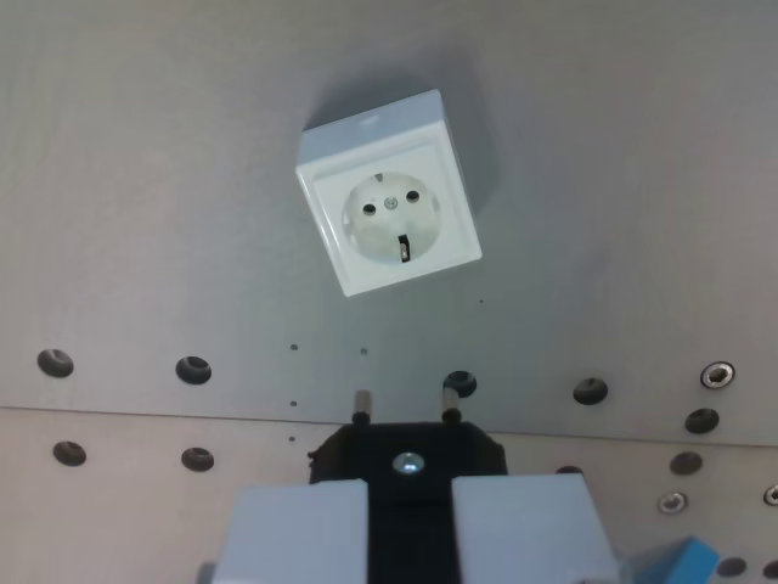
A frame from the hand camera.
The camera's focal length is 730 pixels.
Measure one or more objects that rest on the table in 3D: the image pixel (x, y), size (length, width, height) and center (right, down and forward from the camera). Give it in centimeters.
- white power socket: [383, 186]; [6.2, 6.0, 5.1]; [0.1, -4.4, 31.2] cm

